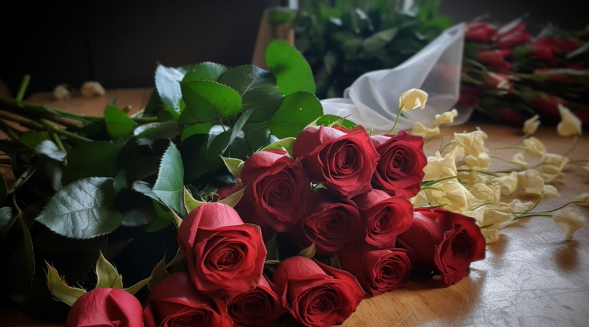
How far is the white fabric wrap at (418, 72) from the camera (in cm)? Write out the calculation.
Endpoints: (322, 107), (465, 29)
Real span ≈ 31.6 cm
Apparent span = √((465 − 322)² + (107 − 29)²) = 163 px
Focal length ≈ 510 px
Distance from the camera = focal length × real span ÷ apparent span = 510 × 31.6 ÷ 163 = 98.9 cm
